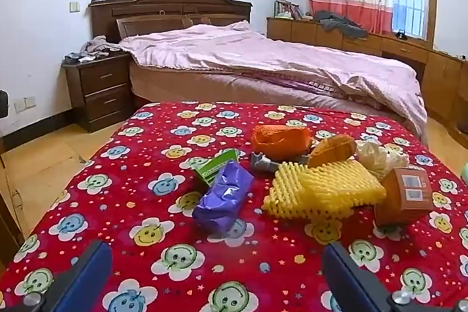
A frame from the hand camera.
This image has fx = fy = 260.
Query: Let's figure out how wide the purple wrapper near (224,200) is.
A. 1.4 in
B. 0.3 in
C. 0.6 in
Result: A
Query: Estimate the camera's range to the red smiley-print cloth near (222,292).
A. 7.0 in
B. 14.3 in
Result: A
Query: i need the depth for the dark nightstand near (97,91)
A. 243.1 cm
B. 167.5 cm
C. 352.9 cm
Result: B
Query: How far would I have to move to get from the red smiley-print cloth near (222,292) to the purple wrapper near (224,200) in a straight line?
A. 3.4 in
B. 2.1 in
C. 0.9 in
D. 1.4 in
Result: A
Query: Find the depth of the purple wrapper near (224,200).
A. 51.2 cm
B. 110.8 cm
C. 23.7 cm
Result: C
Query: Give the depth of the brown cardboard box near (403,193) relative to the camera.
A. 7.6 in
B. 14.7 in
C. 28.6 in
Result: A
